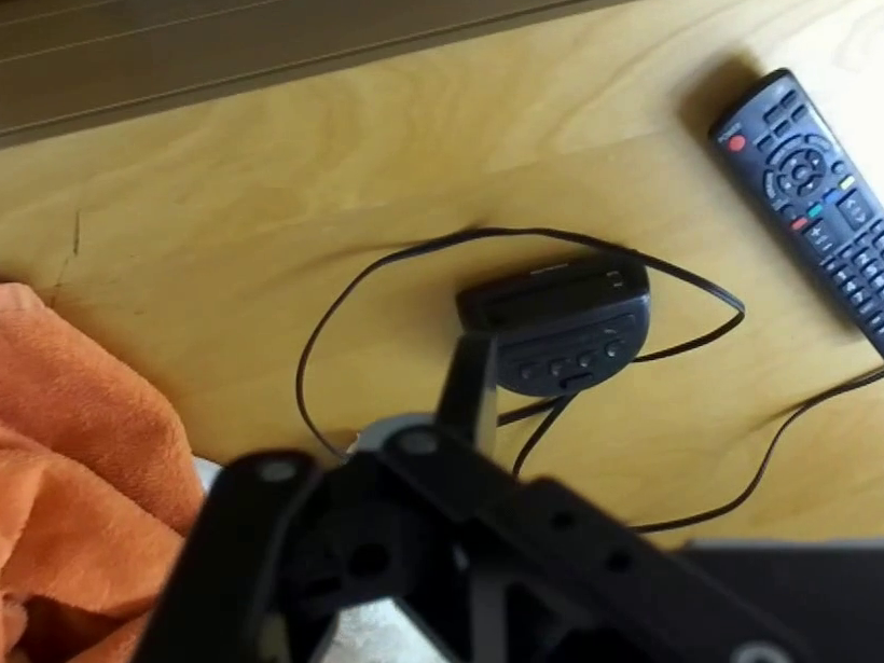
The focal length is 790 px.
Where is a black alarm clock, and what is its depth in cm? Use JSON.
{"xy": [557, 308], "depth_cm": 40.0}
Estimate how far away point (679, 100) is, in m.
0.40
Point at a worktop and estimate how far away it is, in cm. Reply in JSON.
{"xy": [215, 174], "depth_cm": 35.9}
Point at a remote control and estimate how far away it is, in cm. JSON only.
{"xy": [832, 218], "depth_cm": 42.0}
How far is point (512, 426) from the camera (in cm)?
46.7
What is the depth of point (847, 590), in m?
0.09
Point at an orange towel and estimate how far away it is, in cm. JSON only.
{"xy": [21, 445], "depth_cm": 35.7}
